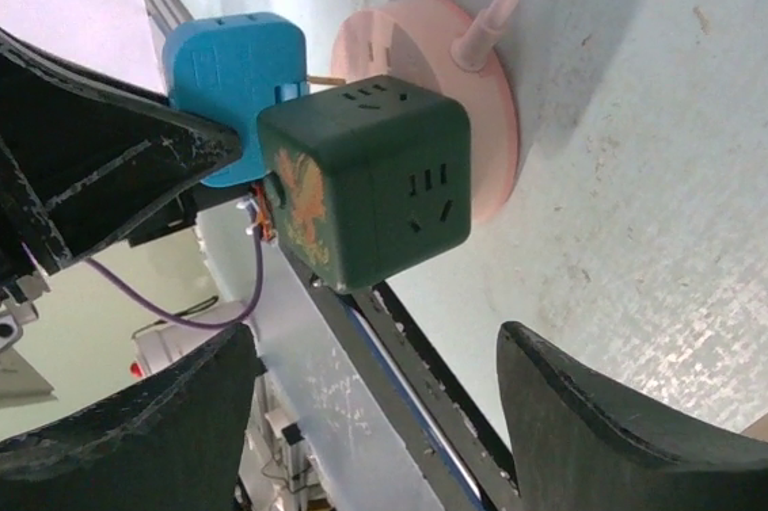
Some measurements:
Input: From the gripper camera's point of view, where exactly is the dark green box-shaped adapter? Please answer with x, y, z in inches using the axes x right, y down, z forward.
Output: (-0.1, -1.4, 7.0)
